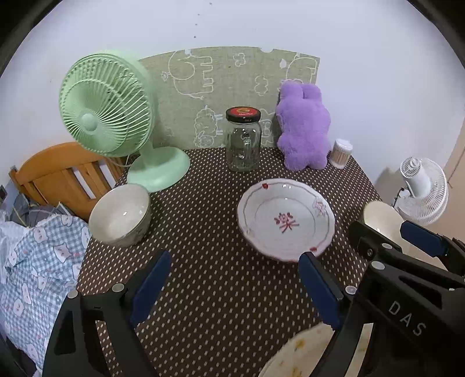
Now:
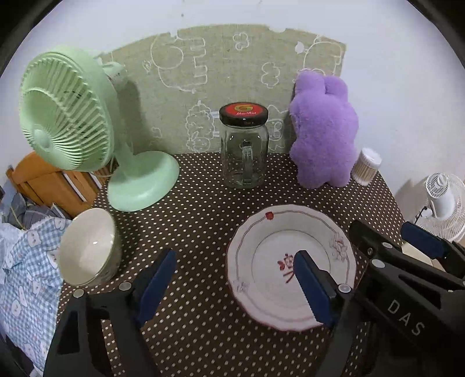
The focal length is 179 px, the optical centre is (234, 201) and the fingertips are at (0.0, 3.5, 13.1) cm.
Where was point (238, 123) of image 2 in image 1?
[240, 120]
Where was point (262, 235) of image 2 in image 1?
[261, 199]
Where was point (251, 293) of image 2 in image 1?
[257, 236]
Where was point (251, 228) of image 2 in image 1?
[252, 193]
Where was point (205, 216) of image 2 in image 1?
[215, 191]
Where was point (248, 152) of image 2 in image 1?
[247, 142]
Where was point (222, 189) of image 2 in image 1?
[227, 173]
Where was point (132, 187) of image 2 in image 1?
[151, 173]
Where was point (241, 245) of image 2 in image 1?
[246, 204]
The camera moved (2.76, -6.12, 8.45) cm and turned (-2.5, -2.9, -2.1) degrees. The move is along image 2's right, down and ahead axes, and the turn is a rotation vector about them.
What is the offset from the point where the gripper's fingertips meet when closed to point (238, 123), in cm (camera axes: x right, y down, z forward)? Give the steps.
Match in image 1: (240, 120)
Lens distortion: small
Without the rotation = (240, 120) rotated by (2.5, 2.9, 2.1) degrees = (253, 111)
Parallax in x = 253 - 238 = 15 px
Pixels from centre = 253 - 234 = 19 px
Depth = (focal length * move right - pixels from centre * move ahead) / parallax = (179 * 2.76 - 19 * 8.45) / 15 = (494.04 - 160.55) / 15 = 333.49 / 15 = 22.2 cm
Right of the camera: about 0.6 cm
Down from the camera: about -10.4 cm
Offset = (right, down, depth) - fingertips = (0.6, -10.4, 22.2) - (0.0, 3.5, 13.1) = (0.6, -13.9, 9.1) cm
Is that point where the fingertips would close? no
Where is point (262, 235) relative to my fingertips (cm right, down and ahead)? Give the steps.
Match in image 1: (261, 199)
Lens distortion: small
Without the rotation = (261, 199) rotated by (2.5, 2.9, 2.1) degrees = (271, 192)
Parallax in y = 192 - 235 = -43 px
Pixels from centre = 192 - 201 = -9 px
Depth = (focal length * move down - pixels from centre * move ahead) / parallax = (179 * (-6.12) - (-9) * 8.45) / (-43) = (-1095.48 - (-76.05)) / (-43) = -1019.43 / (-43) = 23.7 cm
Right of the camera = (x - centre x) * depth / focal length = (262 - 234) * 23.7 / 179 = 3.7 cm
Down from the camera = (y - centre y) * depth / focal length = (235 - 201) * 23.7 / 179 = 4.5 cm
Offset = (right, down, depth) - fingertips = (3.7, 4.5, 23.7) - (0.0, 3.5, 13.1) = (3.7, 1.0, 10.6) cm
Is that point where the fingertips would close? no
